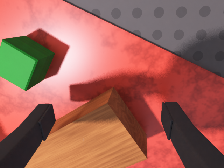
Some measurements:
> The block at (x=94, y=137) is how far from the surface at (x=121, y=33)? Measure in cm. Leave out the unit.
8.3
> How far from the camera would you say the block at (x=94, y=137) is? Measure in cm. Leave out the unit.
13.5
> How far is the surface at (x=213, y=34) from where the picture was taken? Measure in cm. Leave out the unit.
12.7
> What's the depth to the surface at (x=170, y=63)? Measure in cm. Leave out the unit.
13.6
